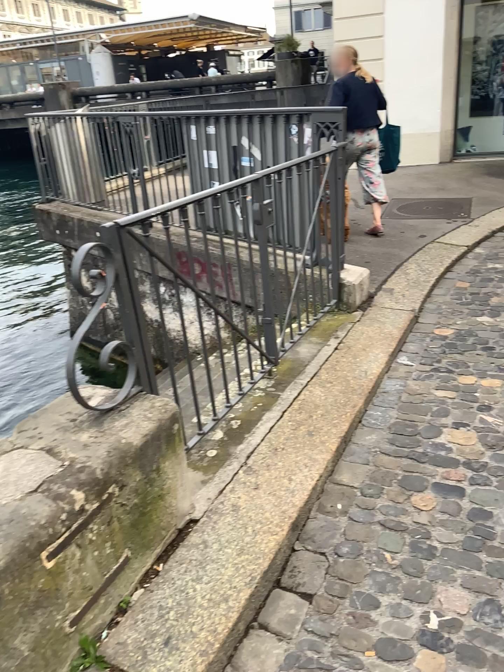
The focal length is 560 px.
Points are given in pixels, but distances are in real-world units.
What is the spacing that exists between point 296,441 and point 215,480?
413 mm

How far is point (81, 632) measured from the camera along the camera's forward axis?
58.8 inches

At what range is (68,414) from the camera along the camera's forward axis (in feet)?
5.97

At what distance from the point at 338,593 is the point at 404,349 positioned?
1.70 metres

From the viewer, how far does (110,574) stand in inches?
65.7

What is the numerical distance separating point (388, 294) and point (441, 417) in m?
1.46

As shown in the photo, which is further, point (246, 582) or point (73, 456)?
point (246, 582)

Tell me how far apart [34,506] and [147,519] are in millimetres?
434

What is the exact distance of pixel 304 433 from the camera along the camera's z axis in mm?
2434

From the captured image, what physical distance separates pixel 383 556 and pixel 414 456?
1.81ft

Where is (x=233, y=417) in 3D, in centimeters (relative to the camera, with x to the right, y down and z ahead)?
(-8, 41, 259)

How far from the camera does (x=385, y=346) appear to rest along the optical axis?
3.14 meters

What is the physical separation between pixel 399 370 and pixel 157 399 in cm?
152

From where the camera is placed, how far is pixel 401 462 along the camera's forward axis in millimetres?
2275

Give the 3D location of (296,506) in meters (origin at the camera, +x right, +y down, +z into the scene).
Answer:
(0.17, 0.64, 2.02)

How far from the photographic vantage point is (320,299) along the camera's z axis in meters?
3.83

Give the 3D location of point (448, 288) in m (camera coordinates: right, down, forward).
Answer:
(1.40, -0.28, 3.94)

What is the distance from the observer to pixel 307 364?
9.64 ft

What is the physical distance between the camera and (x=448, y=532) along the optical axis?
75.2 inches

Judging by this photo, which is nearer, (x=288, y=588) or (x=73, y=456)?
(x=73, y=456)
